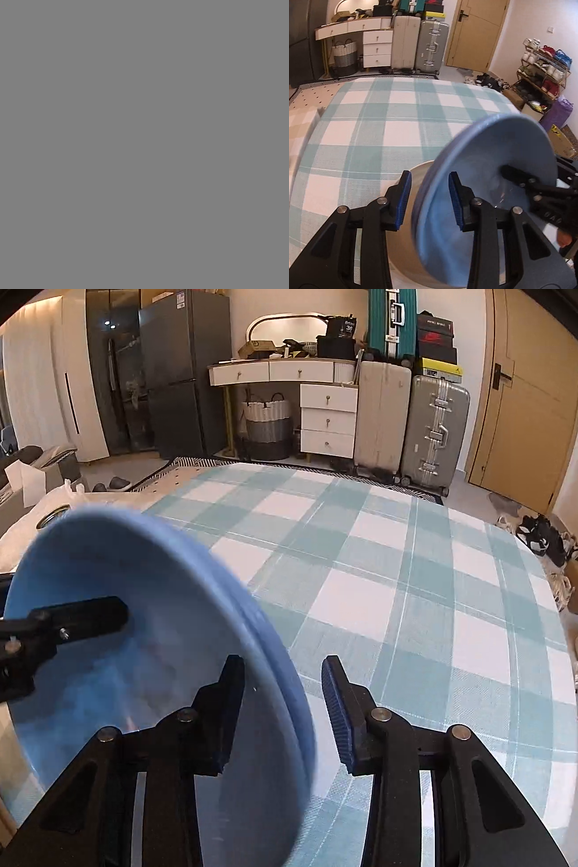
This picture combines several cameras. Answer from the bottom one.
Let me know how far beyond the teal-and-white checked tablecloth located at x=402, y=578 the surface at x=113, y=397 sits along the viewing direction. Measure in cm.

Relative to the camera, the surface at x=113, y=397 is deeper than the teal-and-white checked tablecloth located at x=402, y=578 by 176.3 centimetres.

Let me know how far beyond the surface at x=88, y=554 the surface at x=227, y=469 sits along the viewing direction. Measure in cm.

Relative to the camera, the surface at x=227, y=469 is deeper than the surface at x=88, y=554 by 42.5 centimetres.

Let me know how far beyond the surface at x=454, y=626 the surface at x=428, y=416 sits along the viewing direction. Measure in cm.

Relative to the camera, the surface at x=428, y=416 is deeper than the surface at x=454, y=626 by 100.2 centimetres.

Let me know how far beyond the surface at x=75, y=591 the surface at x=501, y=581 sits along the viewing direction. Measure in cm.

Relative to the camera, the surface at x=501, y=581 is deeper than the surface at x=75, y=591 by 19.2 centimetres.

Tell me the distance between the surface at x=88, y=554 and the teal-and-white checked tablecloth located at x=402, y=578. Measure in cm.

Measured in 3D, the distance from the surface at x=88, y=554 to the teal-and-white checked tablecloth located at x=402, y=578 is 30.3 centimetres.

How much distance lies between the surface at x=227, y=469 and the surface at x=428, y=416, point to point, in cm?

The 3D distance between the surface at x=227, y=469 and the surface at x=428, y=416 comes to 140.2 centimetres.

In the actual world, the surface at x=454, y=626 is how far from the surface at x=501, y=581, in cm?

The actual distance between the surface at x=454, y=626 and the surface at x=501, y=581 is close to 14.8 centimetres.

